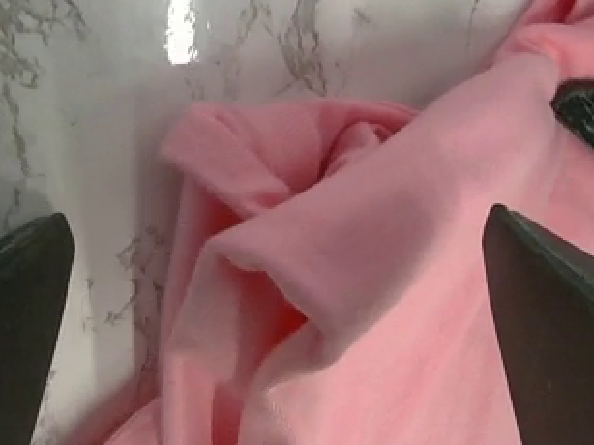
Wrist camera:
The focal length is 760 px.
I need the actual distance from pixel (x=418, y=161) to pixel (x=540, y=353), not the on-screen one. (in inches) 3.0 inches
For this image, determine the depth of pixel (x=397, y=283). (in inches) 6.9 inches
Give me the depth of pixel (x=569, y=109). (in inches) 9.4 inches
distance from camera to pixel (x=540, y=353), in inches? 4.7 inches
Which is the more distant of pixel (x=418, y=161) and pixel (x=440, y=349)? pixel (x=440, y=349)
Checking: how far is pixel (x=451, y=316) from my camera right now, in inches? 8.6 inches
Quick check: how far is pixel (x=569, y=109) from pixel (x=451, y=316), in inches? 3.0 inches
